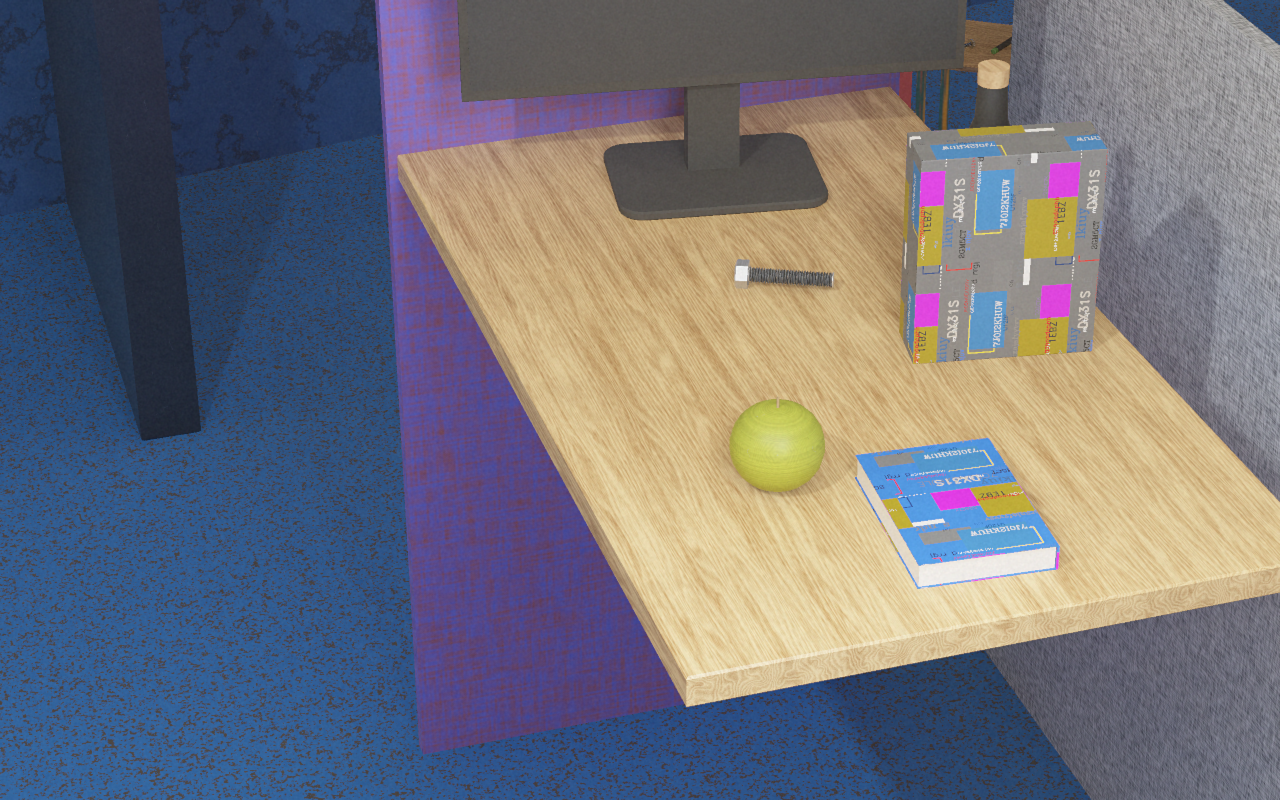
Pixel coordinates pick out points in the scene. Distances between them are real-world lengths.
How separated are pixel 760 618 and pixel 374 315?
7.245 ft

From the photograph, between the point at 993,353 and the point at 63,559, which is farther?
the point at 63,559

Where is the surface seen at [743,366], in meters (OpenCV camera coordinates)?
(0.097, -0.031, 2.728)

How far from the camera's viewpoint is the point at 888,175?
307.7 cm

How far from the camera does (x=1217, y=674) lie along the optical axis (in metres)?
3.06

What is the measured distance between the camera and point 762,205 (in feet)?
9.84

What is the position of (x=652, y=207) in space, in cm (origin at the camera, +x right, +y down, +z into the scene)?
(1.3, -19.8, 299.4)

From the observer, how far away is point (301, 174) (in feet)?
16.17

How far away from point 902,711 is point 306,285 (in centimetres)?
141.8

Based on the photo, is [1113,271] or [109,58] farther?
[109,58]

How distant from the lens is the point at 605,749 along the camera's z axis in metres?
3.54

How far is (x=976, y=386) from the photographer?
269.1 cm

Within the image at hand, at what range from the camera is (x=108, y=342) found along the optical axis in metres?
4.43

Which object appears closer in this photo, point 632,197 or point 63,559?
point 632,197

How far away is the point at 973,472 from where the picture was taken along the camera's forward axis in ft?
8.25

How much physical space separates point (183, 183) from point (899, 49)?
7.053 feet

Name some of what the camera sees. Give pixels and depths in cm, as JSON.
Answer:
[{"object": "bolt", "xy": [778, 276], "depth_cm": 284.9}, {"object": "monitor", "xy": [710, 78], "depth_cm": 300.8}]

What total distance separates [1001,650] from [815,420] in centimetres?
121.3
